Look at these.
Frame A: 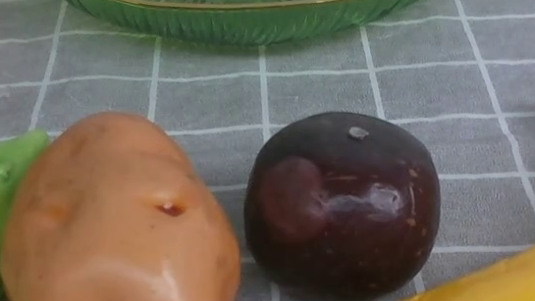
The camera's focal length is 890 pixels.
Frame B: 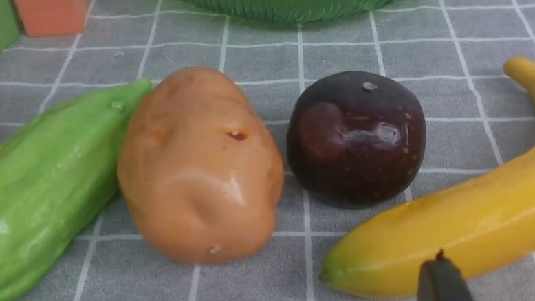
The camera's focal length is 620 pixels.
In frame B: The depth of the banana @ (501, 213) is 24.2 centimetres.
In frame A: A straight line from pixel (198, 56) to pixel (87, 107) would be 6.0 centimetres long.
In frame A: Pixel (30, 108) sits 39.1 centimetres from the camera.
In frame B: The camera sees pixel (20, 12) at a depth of 40.6 centimetres.
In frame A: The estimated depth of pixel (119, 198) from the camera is 24.4 centimetres.
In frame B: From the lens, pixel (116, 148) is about 28.3 centimetres away.
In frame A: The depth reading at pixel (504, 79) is 39.4 centimetres.
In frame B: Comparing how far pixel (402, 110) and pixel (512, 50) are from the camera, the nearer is pixel (402, 110).
